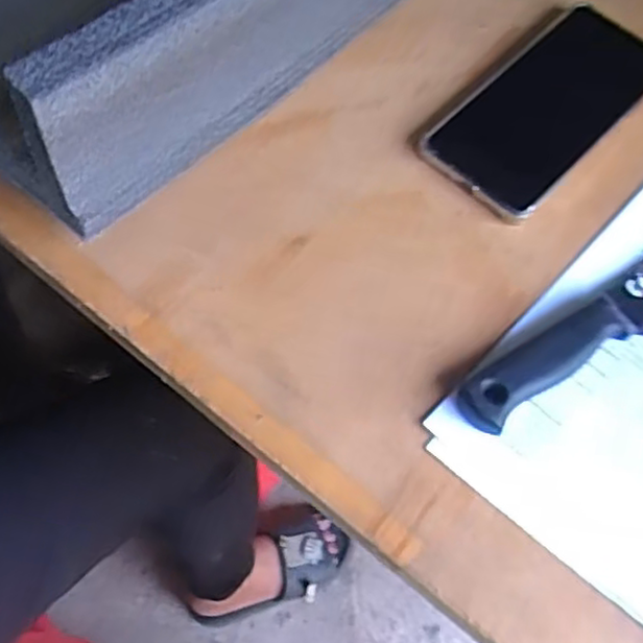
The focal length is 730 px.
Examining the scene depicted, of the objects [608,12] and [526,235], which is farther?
[608,12]

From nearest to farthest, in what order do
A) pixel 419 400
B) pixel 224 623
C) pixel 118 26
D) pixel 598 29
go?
pixel 118 26 < pixel 419 400 < pixel 598 29 < pixel 224 623

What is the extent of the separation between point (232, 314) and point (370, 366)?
7.8cm

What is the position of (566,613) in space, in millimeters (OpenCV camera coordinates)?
(111, 133, 327)

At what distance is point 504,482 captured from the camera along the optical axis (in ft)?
1.157

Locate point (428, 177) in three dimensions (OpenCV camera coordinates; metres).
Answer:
(0.062, -0.083, 0.432)

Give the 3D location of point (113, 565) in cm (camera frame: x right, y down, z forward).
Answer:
(-29.6, 34.6, 101.2)

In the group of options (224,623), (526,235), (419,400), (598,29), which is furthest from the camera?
(224,623)

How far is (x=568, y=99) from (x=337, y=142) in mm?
140

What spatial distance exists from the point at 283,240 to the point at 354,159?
72 mm

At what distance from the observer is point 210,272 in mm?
396

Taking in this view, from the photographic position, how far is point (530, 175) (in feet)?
1.396

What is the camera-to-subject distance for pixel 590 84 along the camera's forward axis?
0.456m

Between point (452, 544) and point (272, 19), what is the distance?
0.903ft

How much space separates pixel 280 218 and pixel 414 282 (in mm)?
84

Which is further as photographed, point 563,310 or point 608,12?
point 608,12

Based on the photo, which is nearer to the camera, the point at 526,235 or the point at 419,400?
the point at 419,400

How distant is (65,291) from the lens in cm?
39.0

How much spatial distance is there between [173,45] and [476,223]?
192 mm

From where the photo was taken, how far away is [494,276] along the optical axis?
40.9 cm

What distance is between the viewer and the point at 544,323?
0.386 metres

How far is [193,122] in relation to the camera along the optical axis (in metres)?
0.381

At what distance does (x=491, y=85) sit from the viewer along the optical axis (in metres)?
0.451
